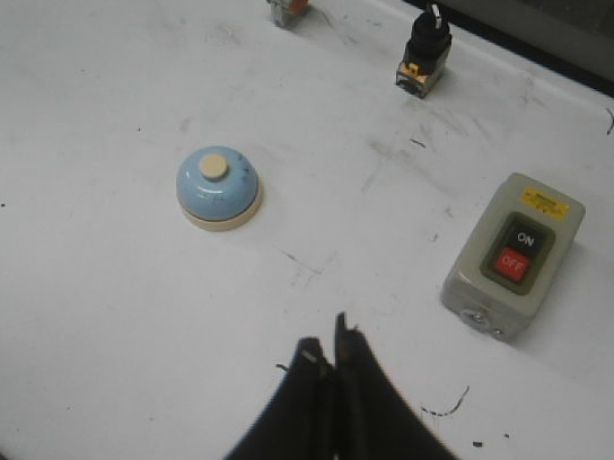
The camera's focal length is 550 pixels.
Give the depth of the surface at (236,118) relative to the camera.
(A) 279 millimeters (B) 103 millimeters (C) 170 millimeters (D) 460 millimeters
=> D
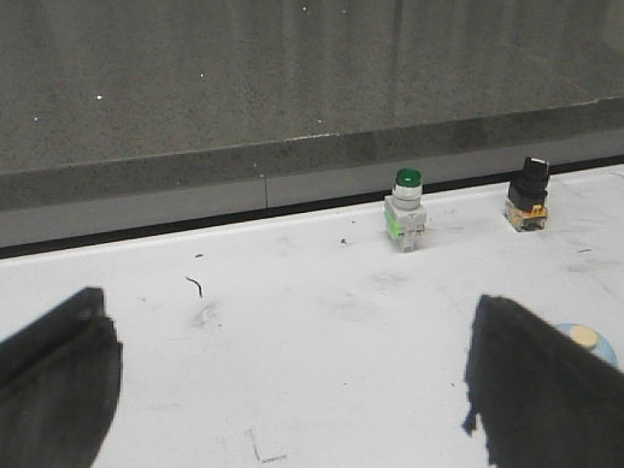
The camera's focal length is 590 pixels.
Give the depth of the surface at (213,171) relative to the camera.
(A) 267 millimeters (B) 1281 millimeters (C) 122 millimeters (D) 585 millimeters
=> D
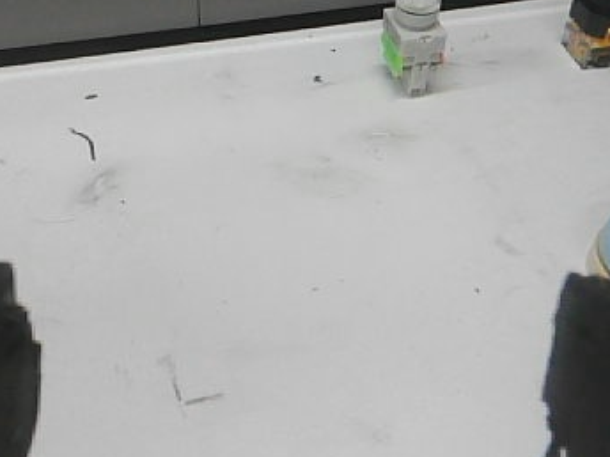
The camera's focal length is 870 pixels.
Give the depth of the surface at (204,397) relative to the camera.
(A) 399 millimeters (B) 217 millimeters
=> A
